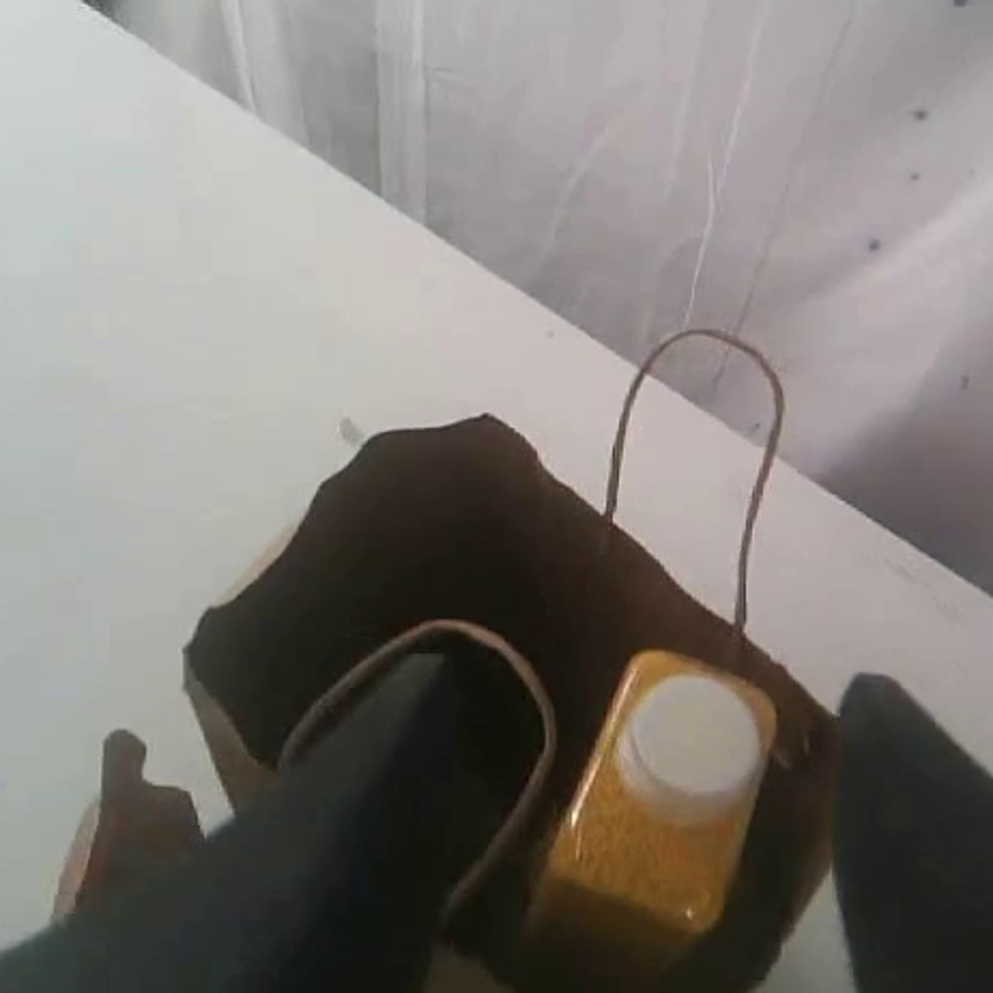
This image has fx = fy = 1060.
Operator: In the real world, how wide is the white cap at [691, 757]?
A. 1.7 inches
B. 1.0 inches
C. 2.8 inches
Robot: A
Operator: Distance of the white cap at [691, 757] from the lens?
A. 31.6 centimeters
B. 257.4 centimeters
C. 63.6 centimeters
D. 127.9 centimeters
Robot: A
